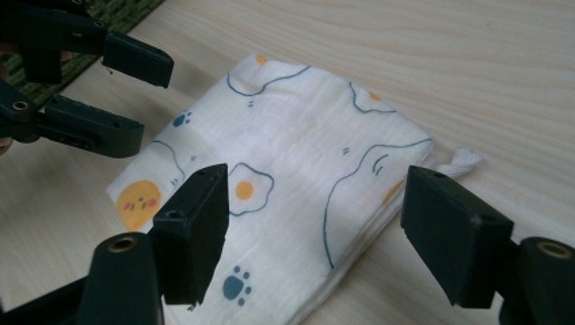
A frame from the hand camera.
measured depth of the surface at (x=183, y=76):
0.25 m
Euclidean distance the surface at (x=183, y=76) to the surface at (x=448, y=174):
0.21 m
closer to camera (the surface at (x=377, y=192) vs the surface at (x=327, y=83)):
the surface at (x=377, y=192)
